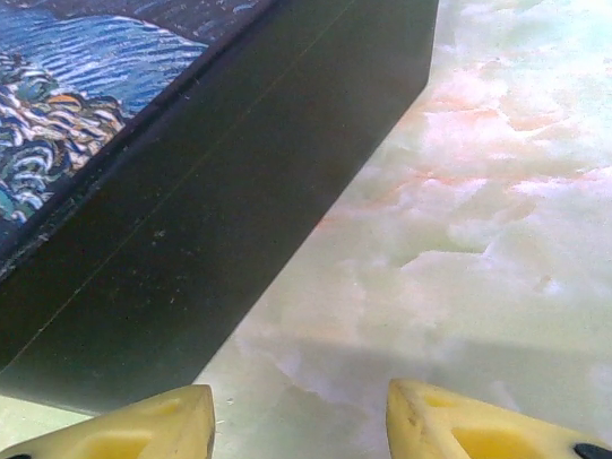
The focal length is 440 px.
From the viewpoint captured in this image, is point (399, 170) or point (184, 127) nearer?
point (184, 127)

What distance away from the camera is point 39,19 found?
0.091 m

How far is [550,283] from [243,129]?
0.340ft

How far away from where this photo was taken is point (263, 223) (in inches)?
4.76

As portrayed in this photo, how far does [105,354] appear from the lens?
0.091 meters

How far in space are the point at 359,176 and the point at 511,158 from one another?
0.054m

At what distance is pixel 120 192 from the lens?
0.072 m

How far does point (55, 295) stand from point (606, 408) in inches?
5.24

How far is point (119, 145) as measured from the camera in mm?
70

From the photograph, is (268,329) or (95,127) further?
(268,329)

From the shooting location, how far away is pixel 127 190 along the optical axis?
0.239ft

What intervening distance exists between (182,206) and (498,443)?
0.071 m

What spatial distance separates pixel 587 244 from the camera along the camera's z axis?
139 millimetres

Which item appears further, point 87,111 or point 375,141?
point 375,141

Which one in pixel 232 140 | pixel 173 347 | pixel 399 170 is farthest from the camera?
pixel 399 170

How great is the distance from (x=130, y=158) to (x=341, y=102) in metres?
0.069

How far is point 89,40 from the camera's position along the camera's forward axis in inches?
3.33

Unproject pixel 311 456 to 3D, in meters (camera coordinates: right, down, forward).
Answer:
(0.002, 0.062, 0.120)

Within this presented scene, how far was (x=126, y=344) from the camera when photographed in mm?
95

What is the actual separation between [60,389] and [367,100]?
11.2 cm

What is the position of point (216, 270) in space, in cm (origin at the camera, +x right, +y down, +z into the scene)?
(-2.3, 1.1, 11.3)

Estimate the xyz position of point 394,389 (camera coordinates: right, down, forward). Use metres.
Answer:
(0.017, 0.031, 0.087)

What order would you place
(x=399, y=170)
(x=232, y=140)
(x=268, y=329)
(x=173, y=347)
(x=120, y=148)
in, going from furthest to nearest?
(x=399, y=170) > (x=268, y=329) > (x=173, y=347) > (x=232, y=140) > (x=120, y=148)
